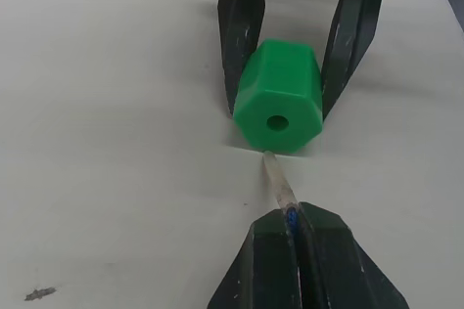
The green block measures 3.0 centimeters across.
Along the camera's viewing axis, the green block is 13.0 centimeters out.
